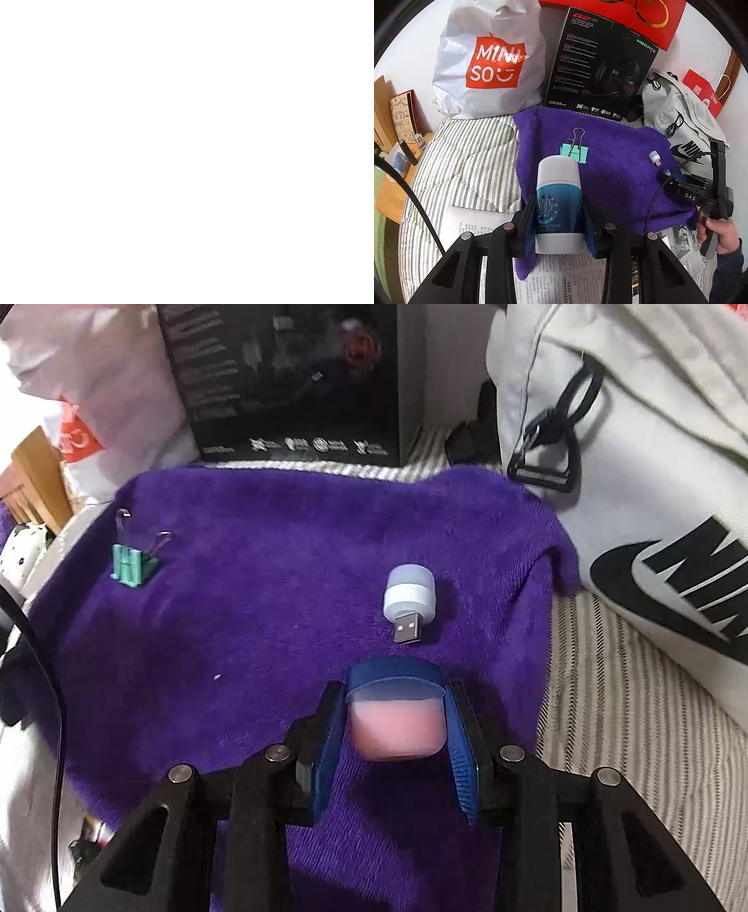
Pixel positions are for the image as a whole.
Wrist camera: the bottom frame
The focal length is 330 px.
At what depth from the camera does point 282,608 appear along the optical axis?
16.9 cm

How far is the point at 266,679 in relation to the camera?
0.15m

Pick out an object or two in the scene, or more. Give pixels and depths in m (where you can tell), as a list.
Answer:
- small white USB light (408,599): 0.140 m
- white Nike bag (682,457)
- towel (260,591): 0.176 m
- blue lid (395,671): 0.111 m

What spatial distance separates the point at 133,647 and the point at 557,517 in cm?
24.8

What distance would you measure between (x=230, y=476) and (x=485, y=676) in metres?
0.20

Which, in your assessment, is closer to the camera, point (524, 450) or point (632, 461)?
point (632, 461)

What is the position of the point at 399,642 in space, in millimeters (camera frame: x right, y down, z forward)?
(11, 15, 144)

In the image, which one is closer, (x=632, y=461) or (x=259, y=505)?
(x=632, y=461)

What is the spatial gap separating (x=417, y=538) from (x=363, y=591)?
0.04m

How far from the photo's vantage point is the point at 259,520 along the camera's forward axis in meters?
0.20

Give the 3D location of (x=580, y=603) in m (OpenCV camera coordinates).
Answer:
(0.118, -0.002, 0.161)

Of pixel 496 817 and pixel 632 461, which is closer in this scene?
pixel 496 817

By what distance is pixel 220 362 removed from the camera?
0.19 m

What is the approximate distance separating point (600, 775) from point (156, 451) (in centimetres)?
39.8

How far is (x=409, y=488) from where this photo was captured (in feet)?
0.55

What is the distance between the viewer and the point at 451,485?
0.17m

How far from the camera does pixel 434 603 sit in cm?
14.4

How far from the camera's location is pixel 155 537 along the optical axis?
0.22 metres
